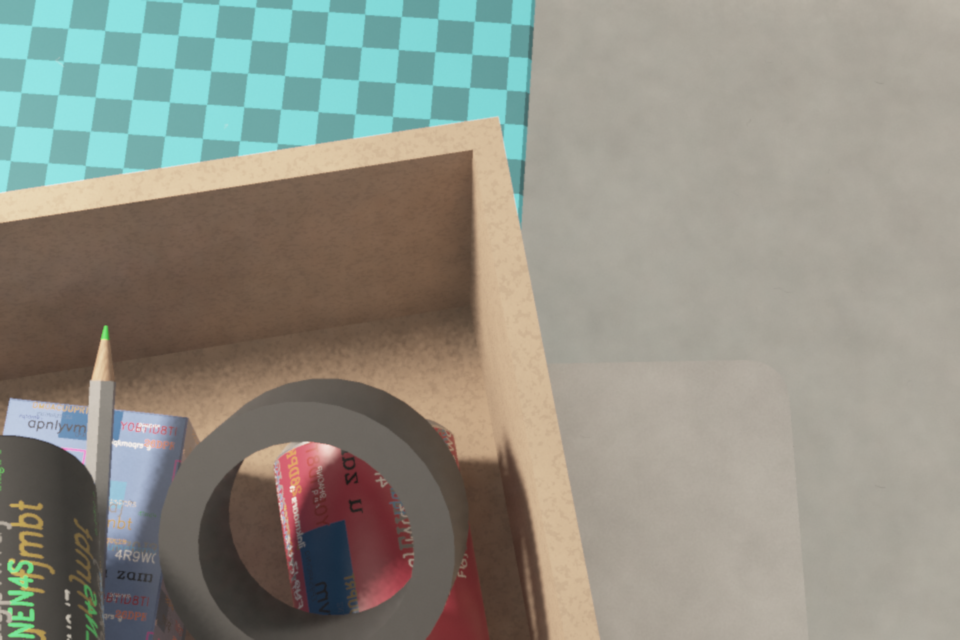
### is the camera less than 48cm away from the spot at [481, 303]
Nope

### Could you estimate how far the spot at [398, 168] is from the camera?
68.7cm

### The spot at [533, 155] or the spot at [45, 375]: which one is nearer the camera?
The spot at [45, 375]

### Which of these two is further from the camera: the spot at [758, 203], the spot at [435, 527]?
The spot at [758, 203]

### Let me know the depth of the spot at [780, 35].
156.9cm

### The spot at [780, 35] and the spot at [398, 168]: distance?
94.1cm

